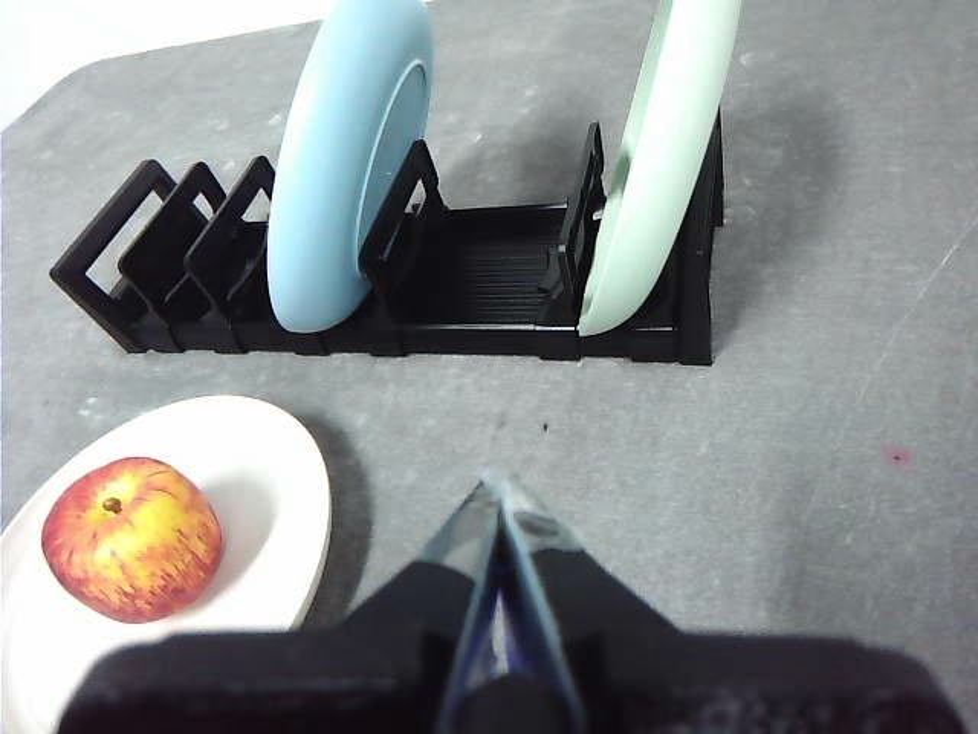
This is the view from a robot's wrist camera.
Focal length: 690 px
Query: The apple near (130, 535) — how wide is it in reality (mm)? Digits only.
Result: 77
